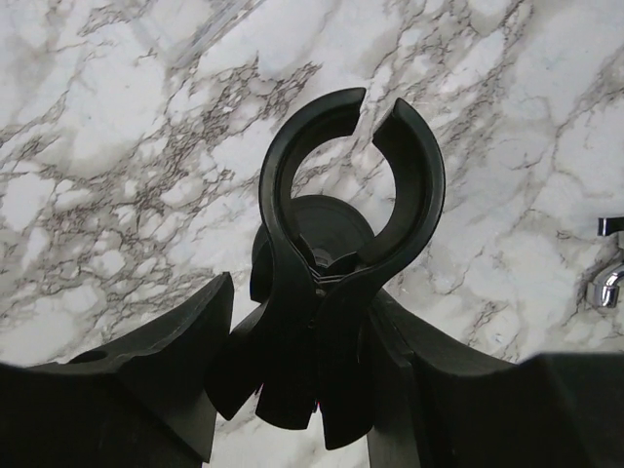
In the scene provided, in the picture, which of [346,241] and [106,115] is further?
[106,115]

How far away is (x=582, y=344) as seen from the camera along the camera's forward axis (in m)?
0.335

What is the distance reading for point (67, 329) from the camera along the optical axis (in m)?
0.344

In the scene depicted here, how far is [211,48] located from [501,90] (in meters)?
0.261

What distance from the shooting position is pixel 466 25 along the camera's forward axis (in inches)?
13.18

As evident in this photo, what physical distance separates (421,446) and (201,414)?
0.060 m

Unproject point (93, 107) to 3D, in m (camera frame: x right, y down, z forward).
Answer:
(-0.201, -0.119, 0.343)

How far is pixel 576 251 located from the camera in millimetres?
334

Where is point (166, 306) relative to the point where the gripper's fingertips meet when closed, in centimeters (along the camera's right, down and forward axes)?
(-12.7, 4.2, 19.3)

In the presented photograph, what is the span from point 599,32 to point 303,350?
0.396 meters

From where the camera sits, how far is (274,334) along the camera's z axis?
11.6cm

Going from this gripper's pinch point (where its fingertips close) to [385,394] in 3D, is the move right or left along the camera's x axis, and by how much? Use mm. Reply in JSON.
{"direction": "right", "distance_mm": 23}

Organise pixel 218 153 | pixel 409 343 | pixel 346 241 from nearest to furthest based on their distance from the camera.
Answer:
1. pixel 409 343
2. pixel 346 241
3. pixel 218 153

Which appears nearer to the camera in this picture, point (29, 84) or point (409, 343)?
point (409, 343)

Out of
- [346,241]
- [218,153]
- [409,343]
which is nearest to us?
[409,343]

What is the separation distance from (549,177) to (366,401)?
1.012 feet

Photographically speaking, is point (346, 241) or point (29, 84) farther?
point (29, 84)

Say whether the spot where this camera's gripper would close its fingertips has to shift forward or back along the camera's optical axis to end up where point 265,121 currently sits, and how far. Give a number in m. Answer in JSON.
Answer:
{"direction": "forward", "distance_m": 0.190}

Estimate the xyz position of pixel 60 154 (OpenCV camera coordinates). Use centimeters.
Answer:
(-23.1, -7.6, 34.3)

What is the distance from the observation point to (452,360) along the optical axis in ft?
0.230

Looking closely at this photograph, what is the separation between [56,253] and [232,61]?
0.235 metres

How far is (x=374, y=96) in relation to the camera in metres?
0.337

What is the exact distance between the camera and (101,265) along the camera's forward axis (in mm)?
343

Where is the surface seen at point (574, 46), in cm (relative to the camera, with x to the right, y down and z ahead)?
(22.9, -17.0, 33.3)

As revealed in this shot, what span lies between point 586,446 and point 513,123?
0.362 metres

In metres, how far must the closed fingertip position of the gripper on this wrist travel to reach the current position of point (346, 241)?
0.174

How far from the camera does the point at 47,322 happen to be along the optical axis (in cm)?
34.4
